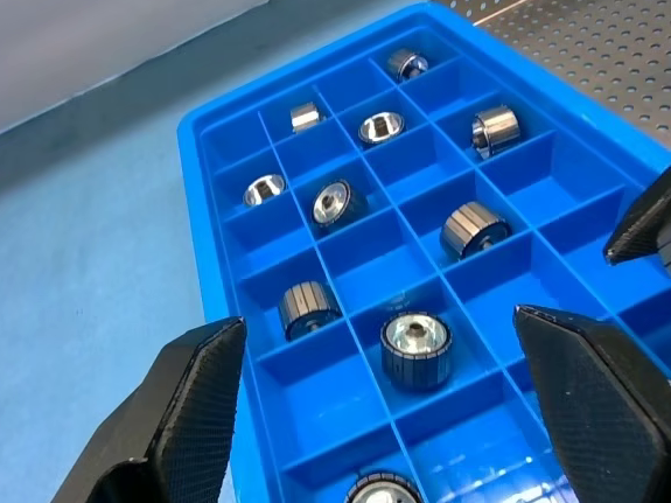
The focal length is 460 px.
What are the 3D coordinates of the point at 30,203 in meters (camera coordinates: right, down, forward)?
(-0.336, -0.053, 0.503)

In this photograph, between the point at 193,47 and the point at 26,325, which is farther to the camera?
the point at 193,47

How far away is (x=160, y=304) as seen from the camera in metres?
0.348

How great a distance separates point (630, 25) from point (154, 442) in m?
0.445

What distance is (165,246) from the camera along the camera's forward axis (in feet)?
1.267

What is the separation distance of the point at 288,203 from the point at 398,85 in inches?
4.88

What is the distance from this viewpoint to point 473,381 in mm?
196

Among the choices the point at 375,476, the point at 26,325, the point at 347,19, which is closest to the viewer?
the point at 375,476

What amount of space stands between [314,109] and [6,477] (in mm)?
335

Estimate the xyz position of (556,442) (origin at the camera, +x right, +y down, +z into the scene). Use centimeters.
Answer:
(4.3, 3.8, 8.9)

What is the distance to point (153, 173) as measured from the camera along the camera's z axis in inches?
18.14

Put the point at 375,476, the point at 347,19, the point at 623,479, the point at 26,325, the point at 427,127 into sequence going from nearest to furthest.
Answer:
1. the point at 623,479
2. the point at 375,476
3. the point at 427,127
4. the point at 26,325
5. the point at 347,19

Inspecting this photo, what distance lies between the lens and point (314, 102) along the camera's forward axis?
0.374m

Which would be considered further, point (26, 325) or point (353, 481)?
point (26, 325)

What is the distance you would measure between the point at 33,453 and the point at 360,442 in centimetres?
24.3

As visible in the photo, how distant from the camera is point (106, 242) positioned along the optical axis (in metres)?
0.419

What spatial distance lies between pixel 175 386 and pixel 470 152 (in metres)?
0.287

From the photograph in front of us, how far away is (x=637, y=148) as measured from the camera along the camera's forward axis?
220mm

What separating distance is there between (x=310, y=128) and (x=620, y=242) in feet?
0.808

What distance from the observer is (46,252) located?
438 millimetres

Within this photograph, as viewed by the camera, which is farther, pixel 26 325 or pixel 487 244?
pixel 26 325

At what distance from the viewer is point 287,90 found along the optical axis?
1.205ft

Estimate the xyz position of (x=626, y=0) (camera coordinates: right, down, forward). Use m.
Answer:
(0.243, -0.210, 0.385)
